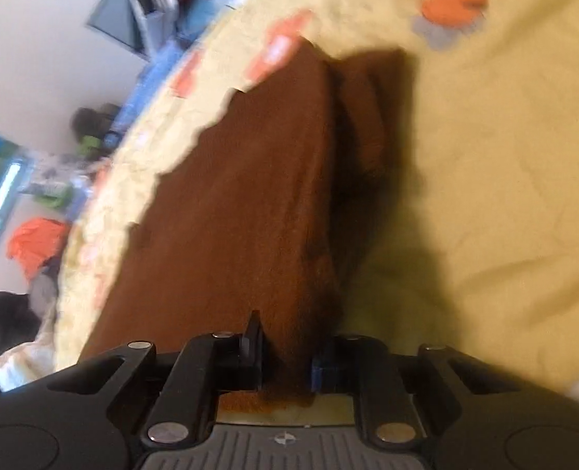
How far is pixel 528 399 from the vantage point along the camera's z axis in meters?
0.061

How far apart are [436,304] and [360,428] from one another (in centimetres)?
8.0

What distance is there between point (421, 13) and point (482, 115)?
9.1cm

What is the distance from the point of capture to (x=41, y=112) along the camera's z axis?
2.622m

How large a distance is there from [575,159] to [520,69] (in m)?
0.049

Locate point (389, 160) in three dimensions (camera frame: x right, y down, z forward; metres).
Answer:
(0.044, -0.033, 0.165)

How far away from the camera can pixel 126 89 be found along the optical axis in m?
2.672

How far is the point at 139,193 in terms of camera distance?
538 mm

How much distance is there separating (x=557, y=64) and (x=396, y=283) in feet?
0.360

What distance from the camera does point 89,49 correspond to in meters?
2.339

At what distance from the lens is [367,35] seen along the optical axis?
0.221 m

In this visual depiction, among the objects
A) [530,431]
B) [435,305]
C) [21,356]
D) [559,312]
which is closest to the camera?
[530,431]

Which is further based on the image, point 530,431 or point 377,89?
point 377,89

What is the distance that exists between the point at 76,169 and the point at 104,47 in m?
0.916

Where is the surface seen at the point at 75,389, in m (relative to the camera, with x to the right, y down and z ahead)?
(-0.045, 0.033, 0.069)

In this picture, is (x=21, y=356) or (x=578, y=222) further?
(x=21, y=356)

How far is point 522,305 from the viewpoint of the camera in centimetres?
10.4

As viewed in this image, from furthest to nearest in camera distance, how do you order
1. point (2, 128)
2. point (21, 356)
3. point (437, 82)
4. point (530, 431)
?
point (2, 128), point (21, 356), point (437, 82), point (530, 431)

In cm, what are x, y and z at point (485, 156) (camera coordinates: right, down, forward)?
(7.4, -3.0, 13.2)

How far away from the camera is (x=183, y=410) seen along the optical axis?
6.3 cm

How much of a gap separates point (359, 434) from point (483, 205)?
0.324 ft

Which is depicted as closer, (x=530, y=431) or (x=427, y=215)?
(x=530, y=431)

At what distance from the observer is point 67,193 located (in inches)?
92.72
